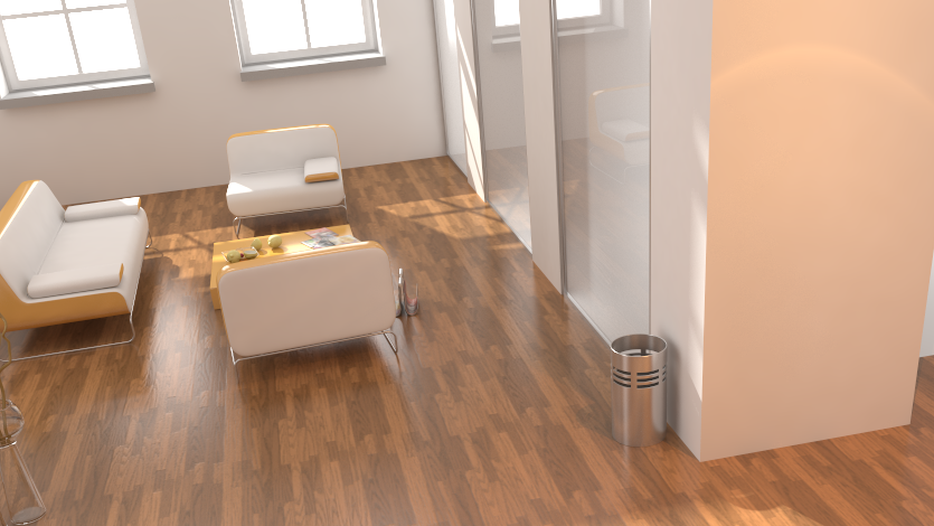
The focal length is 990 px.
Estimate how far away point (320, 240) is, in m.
7.107
